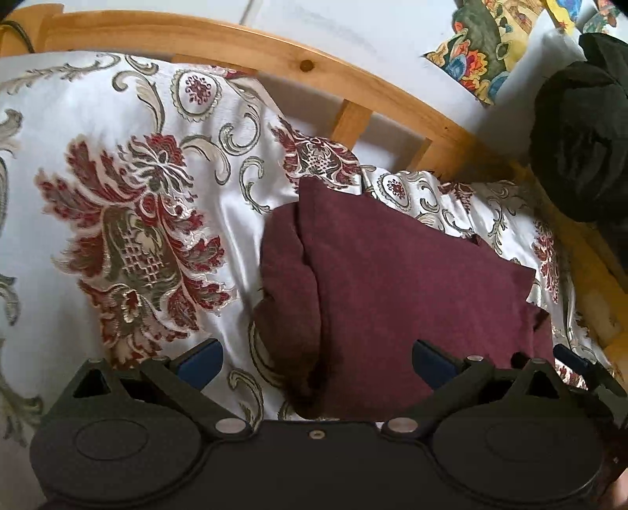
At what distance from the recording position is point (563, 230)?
523 millimetres

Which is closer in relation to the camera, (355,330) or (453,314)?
(355,330)

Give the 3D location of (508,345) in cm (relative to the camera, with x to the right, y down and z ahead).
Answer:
(26.9, 10.5, 34.1)

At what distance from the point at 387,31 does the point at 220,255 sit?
453 mm

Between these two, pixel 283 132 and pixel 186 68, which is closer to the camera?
pixel 186 68

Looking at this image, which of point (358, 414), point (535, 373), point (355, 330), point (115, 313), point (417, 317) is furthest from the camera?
point (417, 317)

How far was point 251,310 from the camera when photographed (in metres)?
0.224

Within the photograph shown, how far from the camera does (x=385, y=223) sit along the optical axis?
0.344 m

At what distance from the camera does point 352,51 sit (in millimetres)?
378

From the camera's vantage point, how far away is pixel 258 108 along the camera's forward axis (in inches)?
12.55

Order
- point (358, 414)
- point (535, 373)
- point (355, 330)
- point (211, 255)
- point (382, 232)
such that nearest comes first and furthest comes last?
1. point (535, 373)
2. point (358, 414)
3. point (211, 255)
4. point (355, 330)
5. point (382, 232)

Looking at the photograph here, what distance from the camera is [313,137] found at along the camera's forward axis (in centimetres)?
41.3

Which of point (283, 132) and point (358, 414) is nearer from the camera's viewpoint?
point (358, 414)

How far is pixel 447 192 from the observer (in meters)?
0.499

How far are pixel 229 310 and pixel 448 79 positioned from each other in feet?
1.882

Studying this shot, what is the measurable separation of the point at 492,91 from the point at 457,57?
0.140m

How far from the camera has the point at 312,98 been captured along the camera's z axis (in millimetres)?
380

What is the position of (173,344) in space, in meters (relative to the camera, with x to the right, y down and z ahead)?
(-0.092, 0.048, 0.169)

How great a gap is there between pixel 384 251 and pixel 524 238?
0.344m

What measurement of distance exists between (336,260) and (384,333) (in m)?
0.084

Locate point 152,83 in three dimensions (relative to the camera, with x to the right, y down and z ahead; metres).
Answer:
(-0.156, -0.176, 0.202)

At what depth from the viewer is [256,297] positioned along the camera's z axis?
0.232 m

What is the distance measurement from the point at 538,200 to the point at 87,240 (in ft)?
2.375
